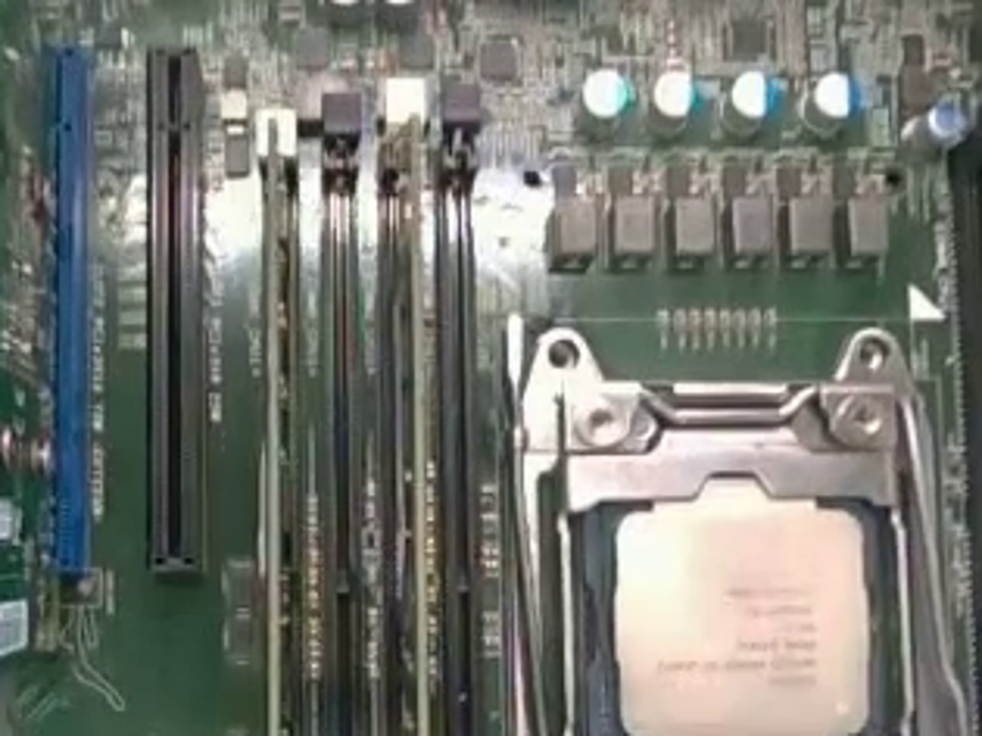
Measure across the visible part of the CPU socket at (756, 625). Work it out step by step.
Actual size ≈ 7.6 cm
Edges: (509, 625), (949, 625)
Size in pixels = 949 - 509 = 440 px
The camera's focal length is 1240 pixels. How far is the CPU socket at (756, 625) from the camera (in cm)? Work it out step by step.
Distance from the camera = focal length × actual size / size in pixels = 1240 × 7.6 / 440 = 21.4 cm
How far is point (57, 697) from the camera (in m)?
0.212
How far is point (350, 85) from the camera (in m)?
0.221
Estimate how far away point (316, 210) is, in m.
0.216
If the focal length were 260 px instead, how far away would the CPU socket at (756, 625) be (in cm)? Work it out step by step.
Distance from the camera = focal length × actual size / size in pixels = 260 × 7.6 / 440 = 4.5 cm
